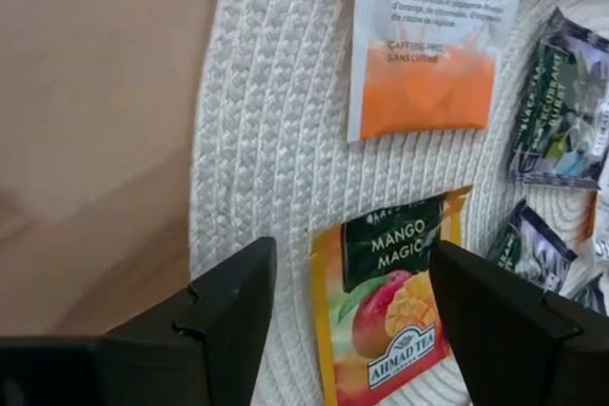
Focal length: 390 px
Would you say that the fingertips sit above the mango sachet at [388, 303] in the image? Yes.
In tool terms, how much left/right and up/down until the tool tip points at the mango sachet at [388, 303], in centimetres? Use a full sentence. To center the mango sachet at [388, 303] on the tool axis, the gripper moves 1.3 centimeters right and 3.1 centimeters down.
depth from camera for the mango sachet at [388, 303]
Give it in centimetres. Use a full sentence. The distance from the camera to the mango sachet at [388, 303] is 14.2 centimeters.
